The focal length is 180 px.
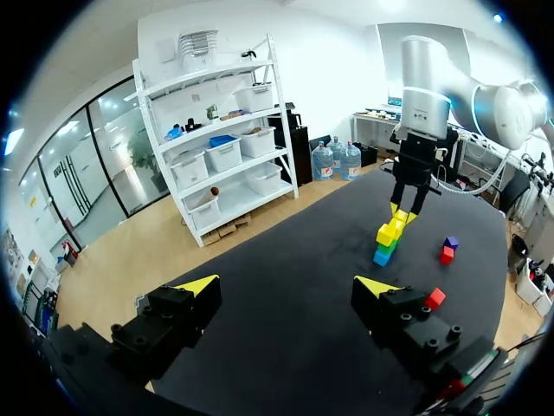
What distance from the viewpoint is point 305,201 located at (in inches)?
72.75

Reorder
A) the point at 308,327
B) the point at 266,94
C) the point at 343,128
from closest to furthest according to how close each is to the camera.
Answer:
1. the point at 308,327
2. the point at 266,94
3. the point at 343,128

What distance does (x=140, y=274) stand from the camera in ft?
4.132

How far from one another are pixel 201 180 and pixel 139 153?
1788 millimetres

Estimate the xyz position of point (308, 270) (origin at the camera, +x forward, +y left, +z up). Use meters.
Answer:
(0.383, -0.051, -0.129)

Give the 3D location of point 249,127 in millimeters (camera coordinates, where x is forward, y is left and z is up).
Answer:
(1756, 374, 886)

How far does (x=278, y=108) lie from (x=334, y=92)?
1.424m

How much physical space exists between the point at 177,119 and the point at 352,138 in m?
2.557

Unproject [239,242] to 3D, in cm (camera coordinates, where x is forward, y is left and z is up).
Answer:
(151.1, 39.2, -25.9)

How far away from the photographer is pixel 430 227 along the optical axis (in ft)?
1.334

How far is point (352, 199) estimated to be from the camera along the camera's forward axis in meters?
0.575

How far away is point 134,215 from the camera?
223.1cm

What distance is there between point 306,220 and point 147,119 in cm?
127.3

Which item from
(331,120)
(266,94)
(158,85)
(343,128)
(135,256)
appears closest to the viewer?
(158,85)

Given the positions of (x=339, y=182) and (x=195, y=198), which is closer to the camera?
(x=195, y=198)

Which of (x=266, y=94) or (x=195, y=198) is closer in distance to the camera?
(x=266, y=94)

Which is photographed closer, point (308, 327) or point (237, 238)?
point (308, 327)

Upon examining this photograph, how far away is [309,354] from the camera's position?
0.235 meters

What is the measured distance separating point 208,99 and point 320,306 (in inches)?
74.08

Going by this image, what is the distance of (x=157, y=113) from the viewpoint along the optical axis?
46.89 inches

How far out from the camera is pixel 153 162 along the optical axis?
2205mm

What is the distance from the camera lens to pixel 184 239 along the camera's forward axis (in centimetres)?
162.4

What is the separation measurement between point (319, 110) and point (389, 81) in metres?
1.671
